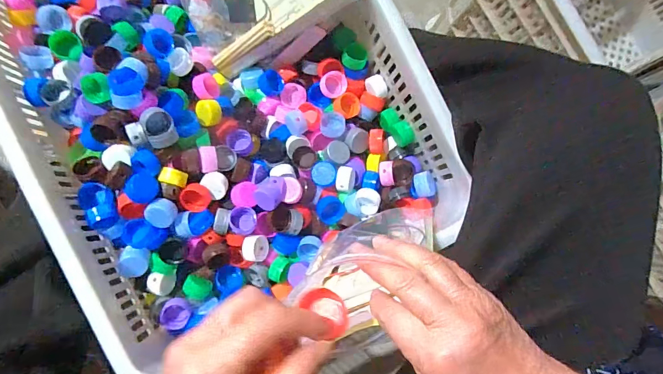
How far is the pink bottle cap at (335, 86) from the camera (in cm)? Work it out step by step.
Edge pixels: (319, 84), (347, 84)
Real span ≈ 3.7 cm
Span in pixels = 347 - 319 = 28 px
Focal length ≈ 400 px
Depth = focal length * real span / span in pixels = 400 * 3.7 / 28 = 52.9 cm
